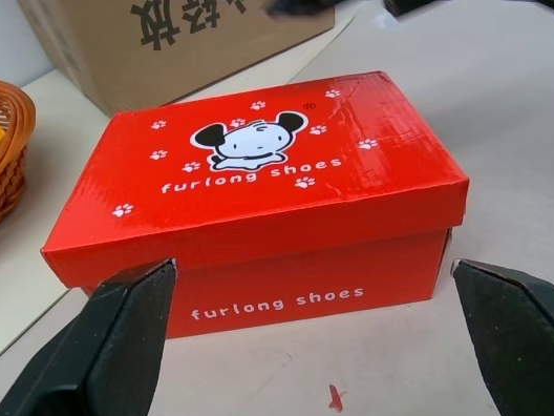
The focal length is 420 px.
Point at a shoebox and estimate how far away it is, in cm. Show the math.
Position in the image: (304, 200)
Edges: (47, 240), (464, 175)
Apparent span = √((464 − 47)² + (240 − 175)²) = 422 px
True span ≈ 20.5 cm
Distance from the camera = focal length × true span / apparent span = 420 × 20.5 / 422 = 20.4 cm
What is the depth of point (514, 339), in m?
0.078
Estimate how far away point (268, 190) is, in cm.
20.6
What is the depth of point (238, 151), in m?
0.238
